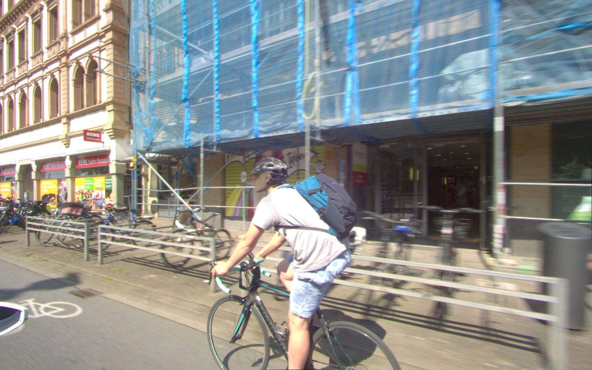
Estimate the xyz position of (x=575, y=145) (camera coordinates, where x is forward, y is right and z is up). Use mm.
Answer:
(5739, 5295, 831)

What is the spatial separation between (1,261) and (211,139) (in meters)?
5.13

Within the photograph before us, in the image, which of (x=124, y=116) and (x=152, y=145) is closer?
(x=152, y=145)

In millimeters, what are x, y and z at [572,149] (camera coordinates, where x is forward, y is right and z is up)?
(5784, 5267, 760)

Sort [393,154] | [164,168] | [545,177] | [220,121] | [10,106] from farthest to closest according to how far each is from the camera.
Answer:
[10,106] → [164,168] → [393,154] → [220,121] → [545,177]

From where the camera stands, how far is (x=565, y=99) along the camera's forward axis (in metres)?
4.14

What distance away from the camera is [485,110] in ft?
15.5

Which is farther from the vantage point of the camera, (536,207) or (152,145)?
(152,145)

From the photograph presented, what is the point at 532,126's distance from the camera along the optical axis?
19.4 feet

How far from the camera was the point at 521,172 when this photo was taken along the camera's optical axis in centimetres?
601

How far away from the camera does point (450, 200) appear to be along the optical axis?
107 ft

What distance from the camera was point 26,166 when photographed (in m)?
20.6

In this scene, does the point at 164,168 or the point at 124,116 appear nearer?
the point at 124,116

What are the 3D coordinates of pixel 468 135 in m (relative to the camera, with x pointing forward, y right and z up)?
(7.59, 4.31, 1.33)

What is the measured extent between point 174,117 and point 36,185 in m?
16.5

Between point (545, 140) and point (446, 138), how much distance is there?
2269 millimetres

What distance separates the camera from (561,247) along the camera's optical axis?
2938 mm

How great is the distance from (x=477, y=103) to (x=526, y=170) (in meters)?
2.27

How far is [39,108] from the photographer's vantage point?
1899cm

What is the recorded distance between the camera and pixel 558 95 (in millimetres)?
4186

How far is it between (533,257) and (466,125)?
9.37 ft

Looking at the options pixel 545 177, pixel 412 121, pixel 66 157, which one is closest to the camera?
pixel 412 121

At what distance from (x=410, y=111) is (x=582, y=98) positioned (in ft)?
7.32
